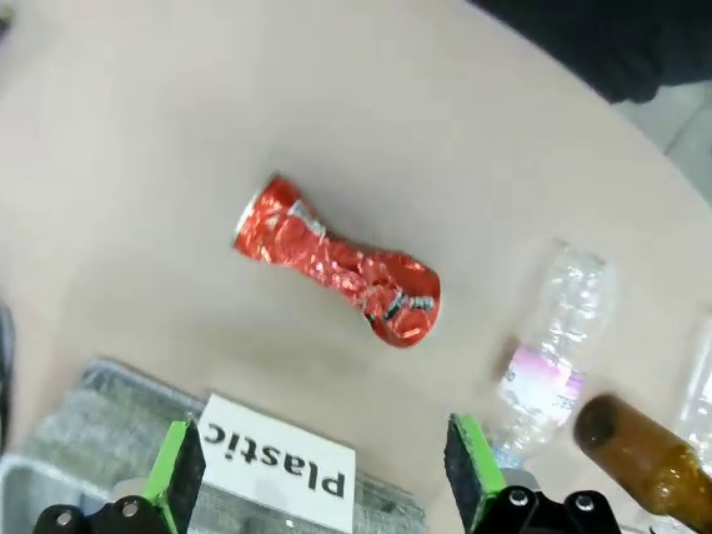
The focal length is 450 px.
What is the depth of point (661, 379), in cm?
31.2
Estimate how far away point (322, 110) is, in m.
0.27
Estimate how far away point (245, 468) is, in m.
0.26
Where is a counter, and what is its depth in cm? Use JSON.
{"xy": [124, 150], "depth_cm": 27.1}
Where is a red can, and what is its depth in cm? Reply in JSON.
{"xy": [337, 265], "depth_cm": 24.4}
